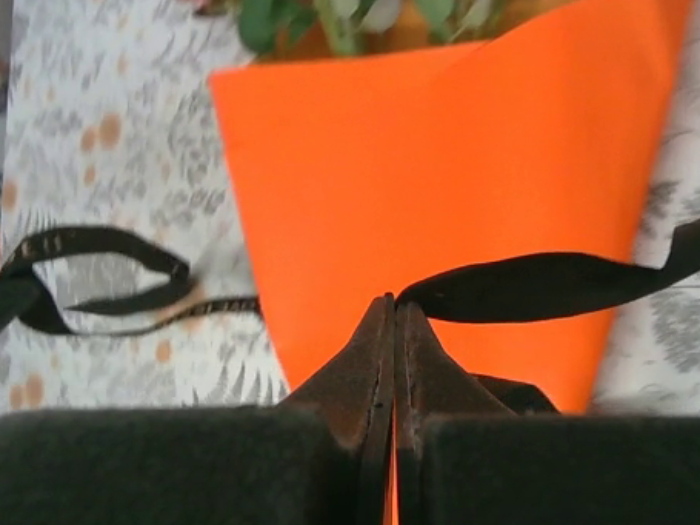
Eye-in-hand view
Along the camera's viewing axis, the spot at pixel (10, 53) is 83.6 centimeters out.
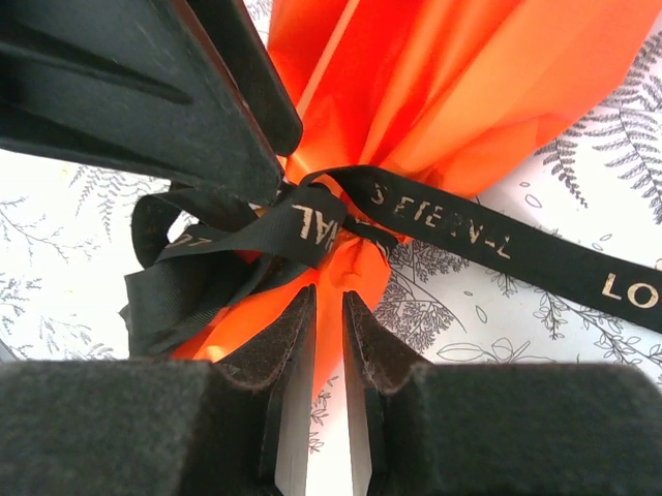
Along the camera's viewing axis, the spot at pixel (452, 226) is 17.6 centimeters out.
